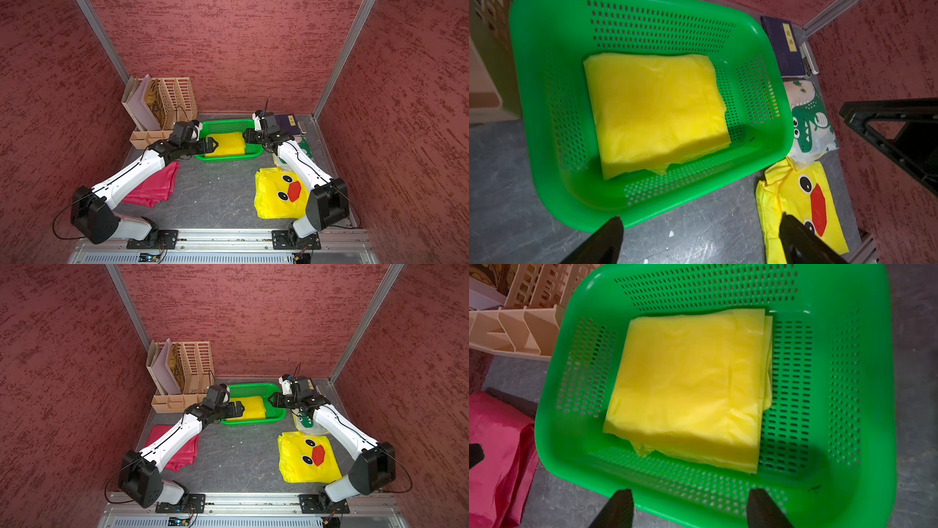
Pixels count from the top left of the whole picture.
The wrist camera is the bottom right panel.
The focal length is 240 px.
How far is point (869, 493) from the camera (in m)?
0.163
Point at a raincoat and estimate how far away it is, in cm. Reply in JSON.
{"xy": [689, 388], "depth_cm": 31.6}
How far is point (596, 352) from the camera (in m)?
0.387
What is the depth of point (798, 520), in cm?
19.0
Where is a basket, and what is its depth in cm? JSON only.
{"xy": [866, 343], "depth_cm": 18.7}
